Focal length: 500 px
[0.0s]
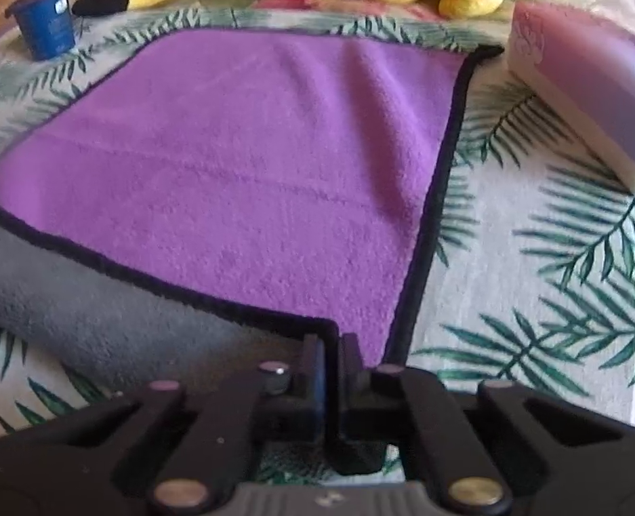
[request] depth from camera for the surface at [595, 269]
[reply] Approximately 203 mm.
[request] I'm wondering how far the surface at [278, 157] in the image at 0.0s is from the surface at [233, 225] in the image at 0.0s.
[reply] Approximately 53 mm.
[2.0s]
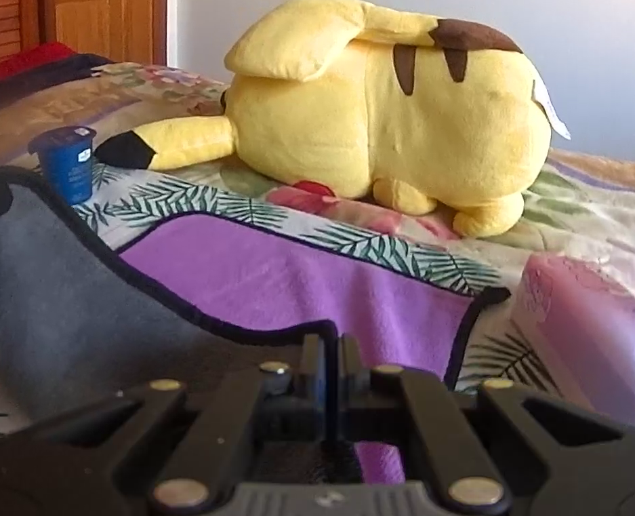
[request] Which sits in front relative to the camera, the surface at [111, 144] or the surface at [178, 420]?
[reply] The surface at [178, 420].
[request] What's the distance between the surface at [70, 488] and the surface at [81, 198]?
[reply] Approximately 458 mm.
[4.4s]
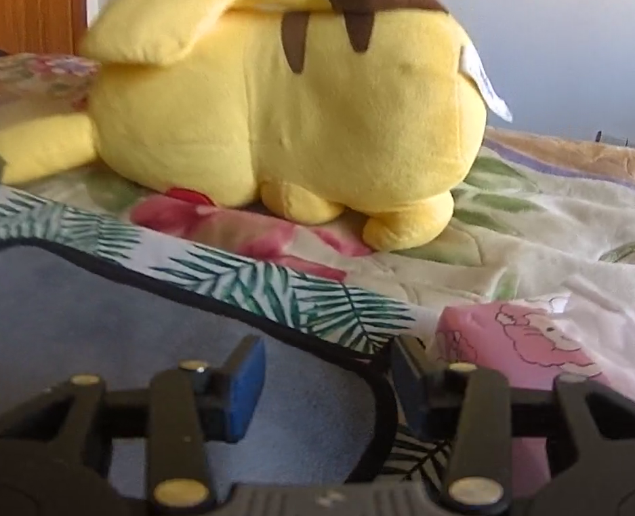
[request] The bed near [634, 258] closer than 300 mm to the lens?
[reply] No.
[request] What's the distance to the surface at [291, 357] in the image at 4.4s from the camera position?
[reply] Approximately 254 mm.
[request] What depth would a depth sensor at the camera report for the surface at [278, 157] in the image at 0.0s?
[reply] Approximately 263 mm.
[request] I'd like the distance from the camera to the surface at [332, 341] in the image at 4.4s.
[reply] Approximately 282 mm.
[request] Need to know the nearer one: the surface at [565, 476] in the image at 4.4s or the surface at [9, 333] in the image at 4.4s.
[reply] The surface at [565, 476] in the image at 4.4s.
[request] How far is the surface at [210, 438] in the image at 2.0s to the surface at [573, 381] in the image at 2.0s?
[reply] Approximately 270 mm.
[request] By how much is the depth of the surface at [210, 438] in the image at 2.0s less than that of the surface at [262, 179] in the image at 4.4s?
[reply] 349 mm.
